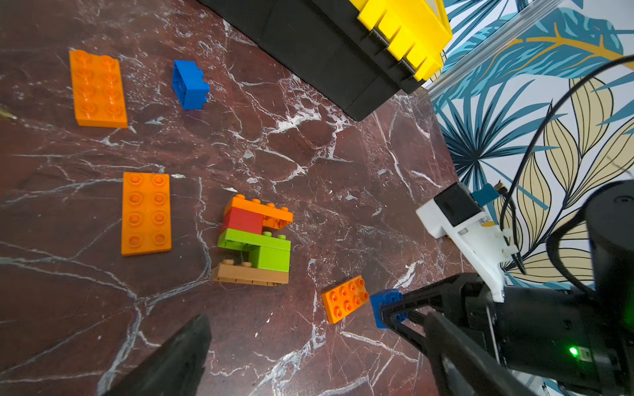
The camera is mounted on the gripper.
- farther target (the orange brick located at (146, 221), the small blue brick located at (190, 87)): The small blue brick
